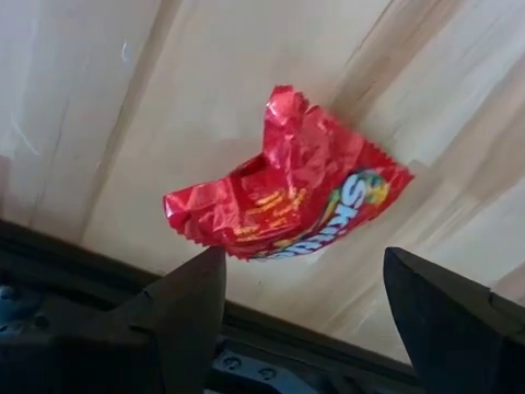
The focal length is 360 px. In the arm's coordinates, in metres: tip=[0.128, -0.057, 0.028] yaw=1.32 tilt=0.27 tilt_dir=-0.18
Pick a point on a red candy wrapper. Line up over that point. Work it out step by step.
Red candy wrapper: at (321, 182)
Spot straight below the gripper: (303, 230)
Offset right in the picture ≈ 0.006 m
Offset up in the picture ≈ 0.016 m
Picture right, in the arm's axes = (cos(yaw), sin(yaw)) = (cos(1.32), sin(1.32)) = (0.248, 0.969)
Picture up, in the arm's axes = (-sin(yaw), cos(yaw)) = (-0.969, 0.248)
Move = offset right × picture right + offset up × picture up = 0.006 × (0.248, 0.969) + 0.016 × (-0.969, 0.248) = (-0.014, 0.010) m
Goal = tip + move = (0.128, -0.057) + (-0.014, 0.010) = (0.114, -0.047) m
Distance to move = √((-0.014)² + 0.010²) = 0.017 m
Lined up before the move (within 0.02 m)? 0.017 < 0.02, so yes
